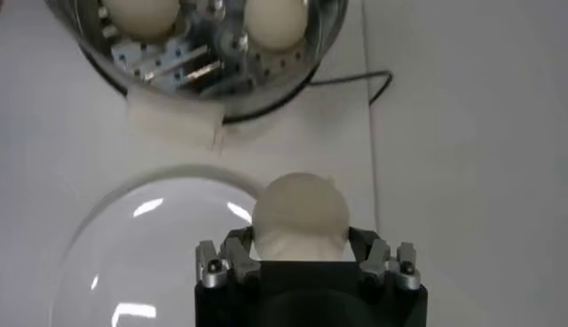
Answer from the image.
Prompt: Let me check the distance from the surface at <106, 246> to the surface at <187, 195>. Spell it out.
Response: one hundred twenty-three millimetres

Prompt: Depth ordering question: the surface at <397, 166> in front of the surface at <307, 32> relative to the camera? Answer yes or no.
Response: no

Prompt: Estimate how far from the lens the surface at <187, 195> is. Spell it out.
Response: four hundred twenty-six millimetres

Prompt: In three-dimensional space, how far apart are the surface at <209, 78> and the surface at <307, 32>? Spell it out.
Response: one hundred thirty-eight millimetres

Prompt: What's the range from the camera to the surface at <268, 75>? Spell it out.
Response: three hundred fifty millimetres

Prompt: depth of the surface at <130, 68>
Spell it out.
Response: three hundred thirteen millimetres

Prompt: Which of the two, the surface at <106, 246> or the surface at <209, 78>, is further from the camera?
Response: the surface at <106, 246>

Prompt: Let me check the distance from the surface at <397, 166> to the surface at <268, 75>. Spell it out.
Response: two hundred ninety-seven millimetres

